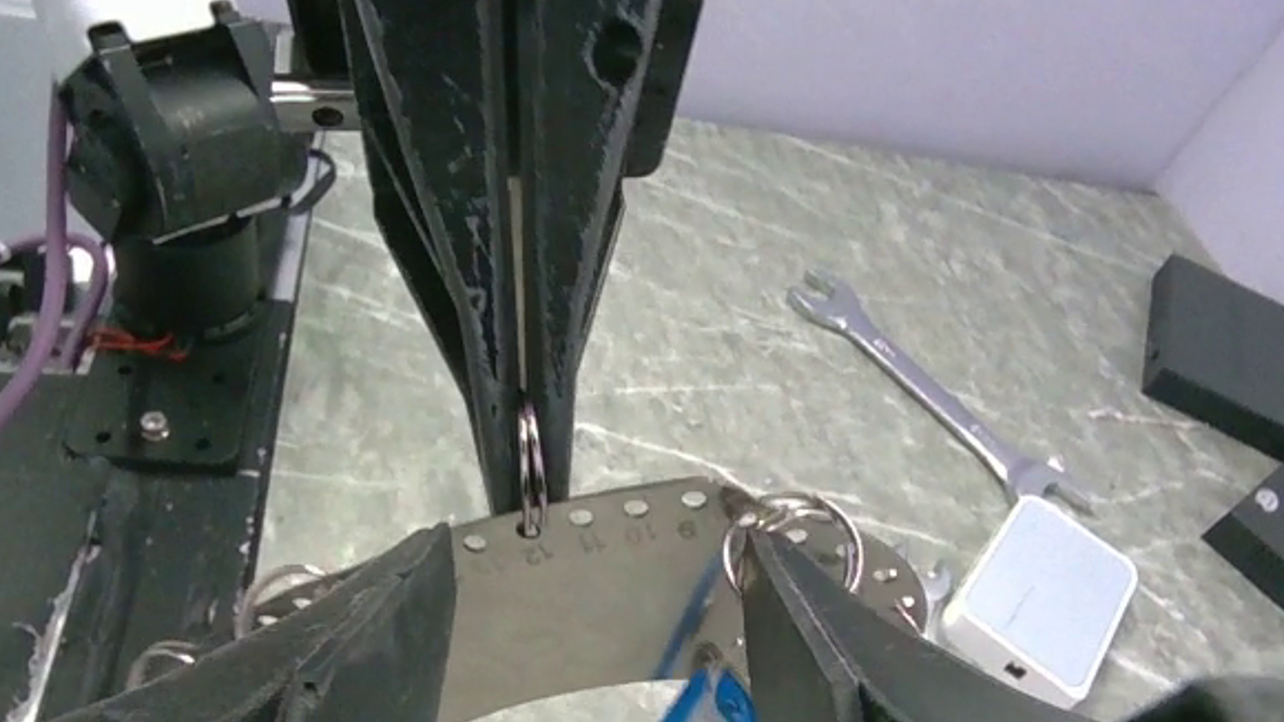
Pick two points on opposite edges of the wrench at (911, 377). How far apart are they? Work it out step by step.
Real span ≈ 19.8 cm
Endpoints: (804, 284), (1048, 495)
Span in the image = √((1048 − 804)² + (495 − 284)²) = 323 px
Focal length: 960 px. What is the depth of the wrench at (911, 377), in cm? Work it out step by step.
Depth = focal length × real span / span in the image = 960 × 19.8 / 323 = 58.8 cm
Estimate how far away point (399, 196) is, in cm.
18.7
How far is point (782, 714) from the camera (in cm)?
10.5
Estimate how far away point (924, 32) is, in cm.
72.7
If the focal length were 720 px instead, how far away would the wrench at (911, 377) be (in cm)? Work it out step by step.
Depth = focal length × real span / span in the image = 720 × 19.8 / 323 = 44.1 cm
